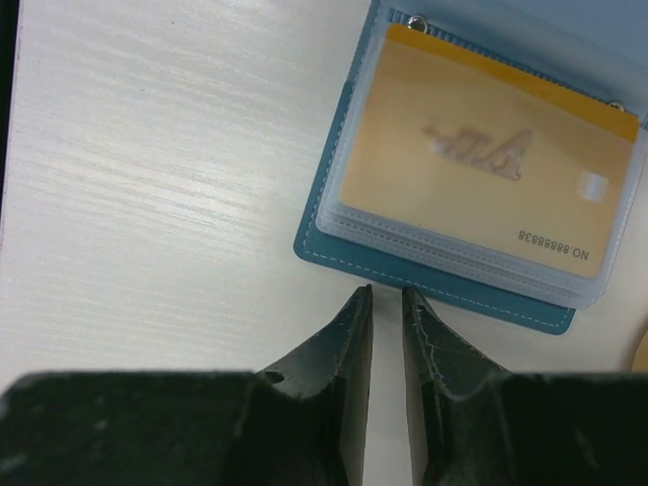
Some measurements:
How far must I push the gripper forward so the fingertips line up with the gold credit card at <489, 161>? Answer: Approx. 1.8 cm
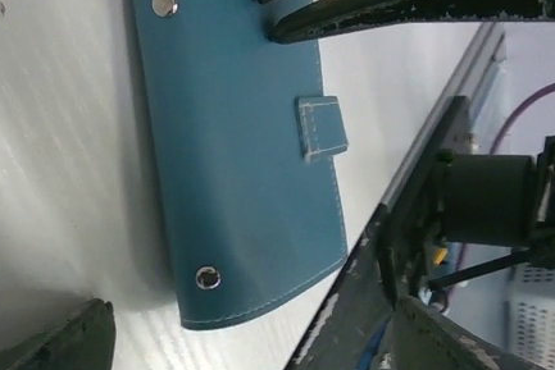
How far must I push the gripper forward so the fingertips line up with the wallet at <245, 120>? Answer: Approx. 4.9 cm
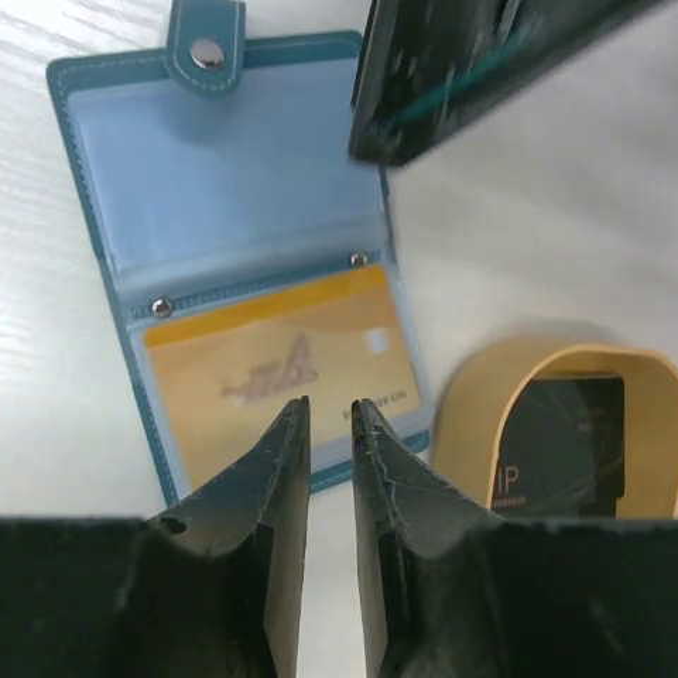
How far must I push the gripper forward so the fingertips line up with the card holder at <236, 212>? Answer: Approx. 8.2 cm
